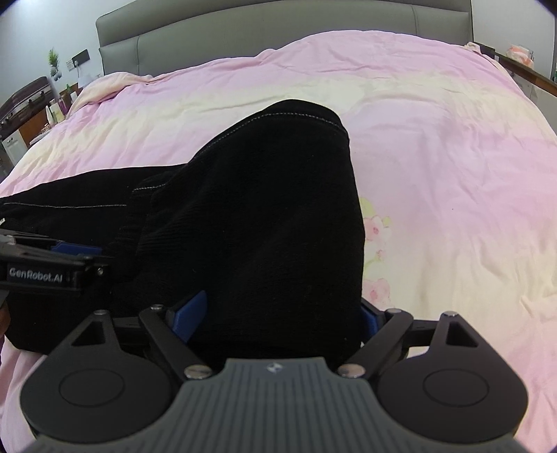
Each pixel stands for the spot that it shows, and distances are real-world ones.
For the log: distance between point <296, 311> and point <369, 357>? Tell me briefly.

About 0.048 m.

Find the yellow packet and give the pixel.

The camera can't see the yellow packet from here.

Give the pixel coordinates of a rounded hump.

<279, 167>

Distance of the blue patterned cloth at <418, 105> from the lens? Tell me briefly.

I can't see the blue patterned cloth here.

